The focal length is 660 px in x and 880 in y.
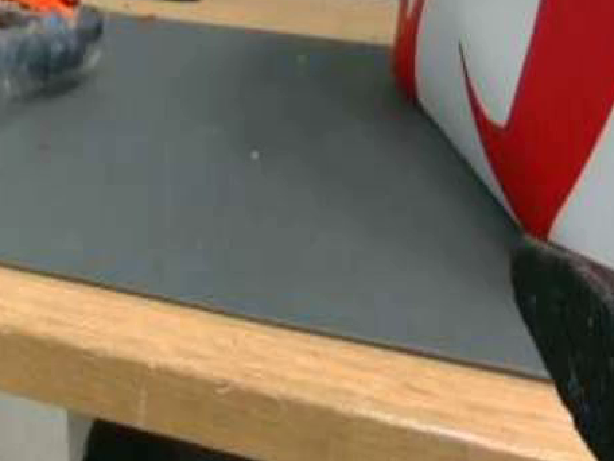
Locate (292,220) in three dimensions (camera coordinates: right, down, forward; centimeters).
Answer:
(-0.8, -0.3, 30.8)

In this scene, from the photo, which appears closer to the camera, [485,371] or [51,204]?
[485,371]

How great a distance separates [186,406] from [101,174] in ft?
0.470

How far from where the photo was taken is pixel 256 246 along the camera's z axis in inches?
11.26

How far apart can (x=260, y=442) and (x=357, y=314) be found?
0.055 metres

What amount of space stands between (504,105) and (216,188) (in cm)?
13.5

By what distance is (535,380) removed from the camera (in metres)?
0.235

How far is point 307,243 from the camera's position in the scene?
0.293 m

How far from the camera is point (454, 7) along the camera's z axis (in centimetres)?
35.3

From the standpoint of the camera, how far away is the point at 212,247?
0.917 ft

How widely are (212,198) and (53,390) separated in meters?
0.117

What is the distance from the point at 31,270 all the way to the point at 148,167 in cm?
10.2

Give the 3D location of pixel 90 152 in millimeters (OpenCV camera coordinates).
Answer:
(-120, -32, 348)

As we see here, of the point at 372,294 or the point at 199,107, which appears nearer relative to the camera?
the point at 372,294

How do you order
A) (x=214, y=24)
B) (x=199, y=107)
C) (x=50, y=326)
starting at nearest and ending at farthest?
1. (x=50, y=326)
2. (x=199, y=107)
3. (x=214, y=24)

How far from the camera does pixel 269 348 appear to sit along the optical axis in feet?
0.758

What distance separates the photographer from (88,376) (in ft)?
0.725

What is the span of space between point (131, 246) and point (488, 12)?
182 millimetres

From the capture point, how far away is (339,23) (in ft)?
2.200

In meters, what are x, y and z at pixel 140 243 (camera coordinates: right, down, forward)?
(-0.072, 0.004, 0.277)

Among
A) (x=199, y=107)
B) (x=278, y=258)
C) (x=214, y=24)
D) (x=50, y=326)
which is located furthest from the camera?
(x=214, y=24)

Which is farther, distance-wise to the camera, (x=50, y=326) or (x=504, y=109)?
(x=504, y=109)

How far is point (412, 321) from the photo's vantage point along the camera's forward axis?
253mm
